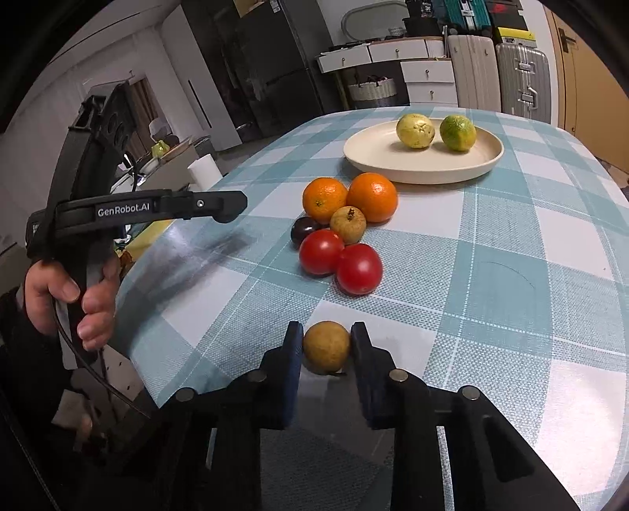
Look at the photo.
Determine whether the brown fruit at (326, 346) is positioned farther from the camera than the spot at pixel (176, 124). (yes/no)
No
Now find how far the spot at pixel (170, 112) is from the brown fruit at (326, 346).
368.7 centimeters
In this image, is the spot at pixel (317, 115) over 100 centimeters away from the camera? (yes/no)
Yes
